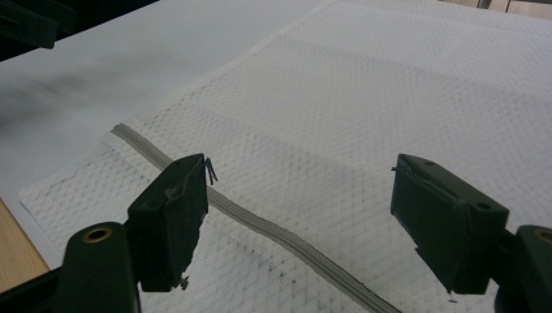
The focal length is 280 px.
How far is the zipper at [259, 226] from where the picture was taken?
185mm
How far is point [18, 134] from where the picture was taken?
270mm
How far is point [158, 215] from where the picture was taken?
65mm
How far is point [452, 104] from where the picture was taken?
253mm
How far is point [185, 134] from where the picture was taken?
251mm
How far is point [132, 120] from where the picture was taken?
274mm
